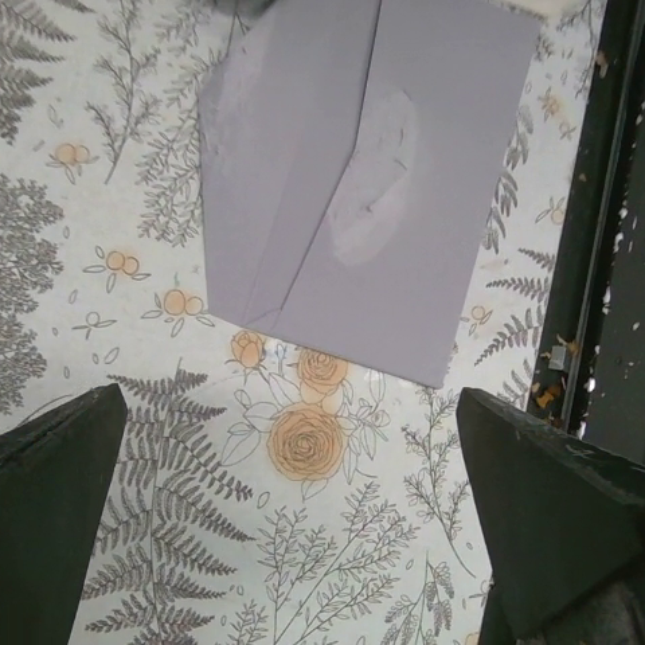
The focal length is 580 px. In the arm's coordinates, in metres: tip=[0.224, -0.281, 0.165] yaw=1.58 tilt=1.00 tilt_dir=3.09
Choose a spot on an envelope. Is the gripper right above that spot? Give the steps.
Envelope: at (360, 97)
Spot straight below the gripper: (259, 400)
Error right in the picture ≈ 0.053 m
Error up in the picture ≈ 0.165 m
Picture right, in the arm's axes = (cos(yaw), sin(yaw)) = (cos(1.58), sin(1.58)) = (-0.009, 1.000)
Picture up, in the arm's axes = (-sin(yaw), cos(yaw)) = (-1.000, -0.009)
Move = error right · picture right + error up · picture up = 0.053 · (-0.009, 1.000) + 0.165 · (-1.000, -0.009) = (-0.165, 0.052) m
Goal = tip + move = (0.224, -0.281) + (-0.165, 0.052) = (0.059, -0.229) m
Distance to move = √((-0.165)² + 0.052²) = 0.173 m
Lined up (within 0.02 m)? 0.173 ≥ 0.02, so no
